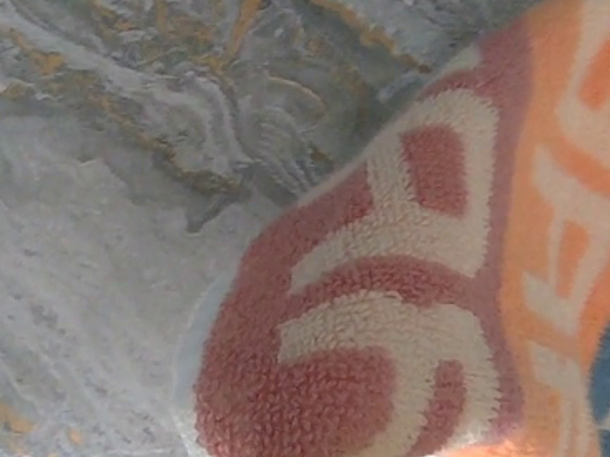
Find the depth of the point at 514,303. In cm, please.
13.5 centimetres

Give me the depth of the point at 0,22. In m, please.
0.153 metres

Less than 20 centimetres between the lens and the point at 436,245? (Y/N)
Y

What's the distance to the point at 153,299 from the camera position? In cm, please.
16.4 centimetres

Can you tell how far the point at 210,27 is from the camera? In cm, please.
16.2 centimetres

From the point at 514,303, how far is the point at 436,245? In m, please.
0.026 metres

